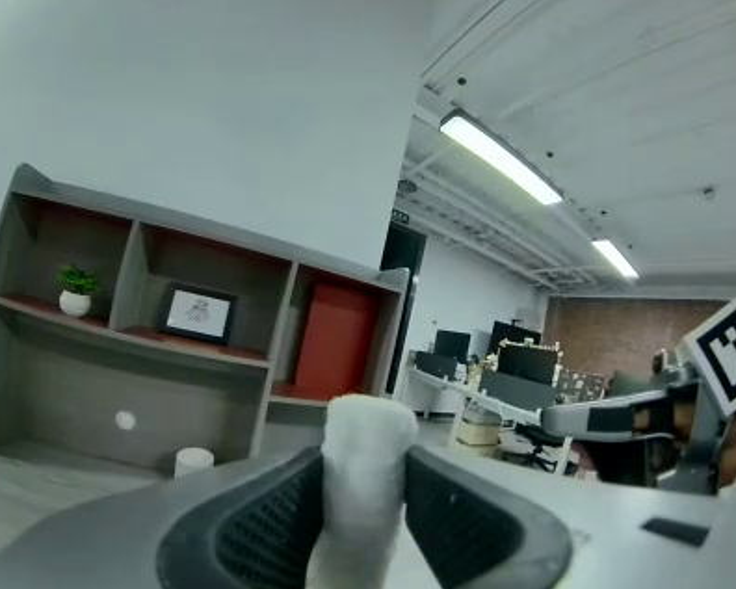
Question: Estimate the distance between the camera and the spot at pixel (411,140).
Answer: I'd estimate 7.9 ft.

Question: What's the camera's distance to the spot at pixel (461,60)?
Answer: It's about 5.0 ft away.

Question: Work out how far the spot at pixel (105,307) is from the camera's viewpoint.
Answer: The depth is 1.6 ft.

Question: Ranking the spot at pixel (210,220) and the spot at pixel (396,218) by distance from the camera, which comes out farther?
Answer: The farther one is the spot at pixel (396,218).

Question: Estimate the real-world distance between the spot at pixel (105,307) and the spot at pixel (463,541).
Answer: Somewhere around 2.5 ft.

Question: Can you see whether the spot at pixel (463,541) or the spot at pixel (420,272) is farther from the camera?
Answer: The spot at pixel (420,272) is further.

Question: Please estimate how far the spot at pixel (420,272) lies from the spot at pixel (411,140).
Answer: About 6.6 ft.

